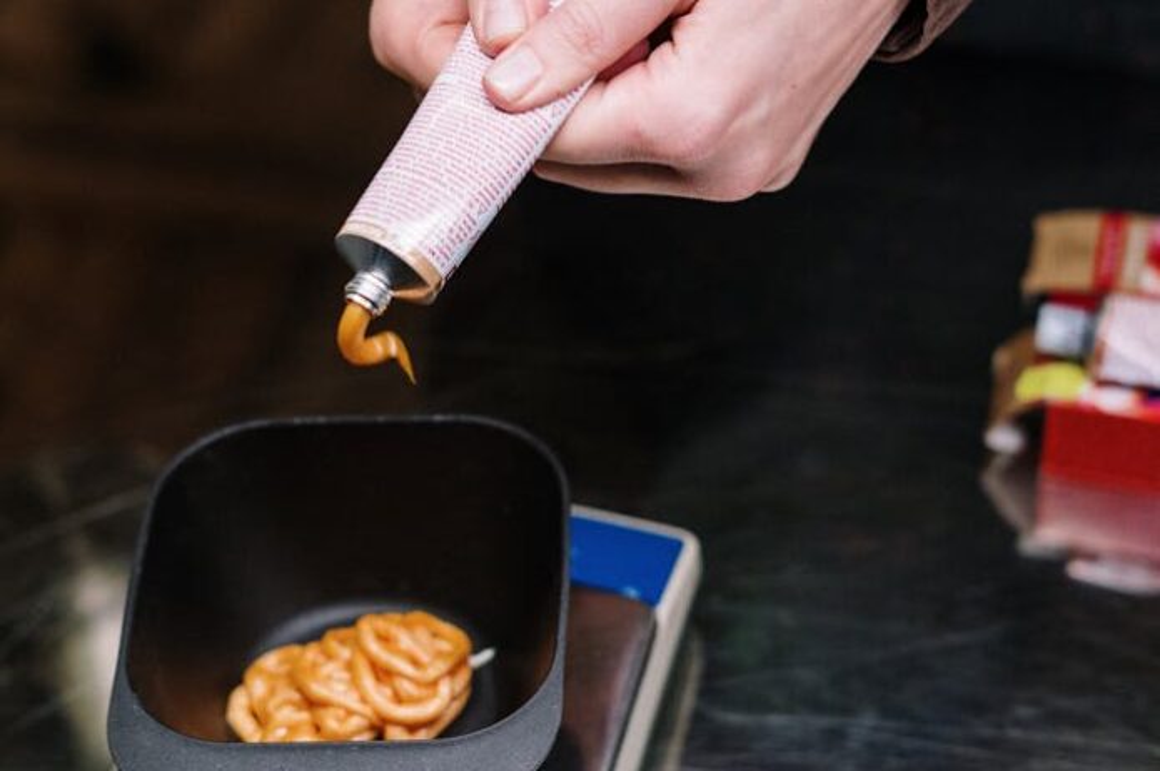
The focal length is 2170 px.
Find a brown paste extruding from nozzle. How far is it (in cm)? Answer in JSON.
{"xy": [371, 344], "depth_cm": 56.3}
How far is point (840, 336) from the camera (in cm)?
81.4
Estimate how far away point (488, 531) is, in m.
0.63
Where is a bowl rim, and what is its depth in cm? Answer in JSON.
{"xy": [166, 733], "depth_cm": 52.3}
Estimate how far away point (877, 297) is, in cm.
83.6
